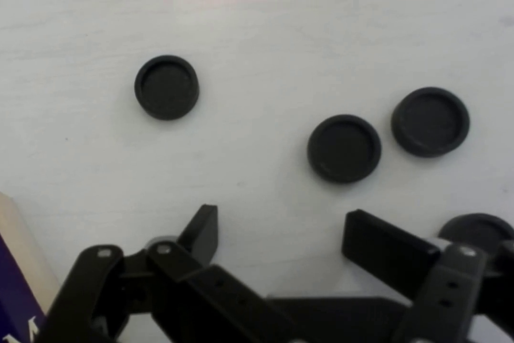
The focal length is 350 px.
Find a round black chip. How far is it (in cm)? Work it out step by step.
Position in the image: (166, 79)
Opposite edges: (158, 56), (174, 119)
Span in pixels = sqrt((174 - 158)^2 + (119 - 56)^2) = 65 px
True span ≈ 3.3 cm
Distance = focal length * true span / span in pixels = 350 * 3.3 / 65 = 17.8 cm
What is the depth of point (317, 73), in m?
0.170
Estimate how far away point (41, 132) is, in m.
0.180
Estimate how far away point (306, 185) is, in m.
0.162
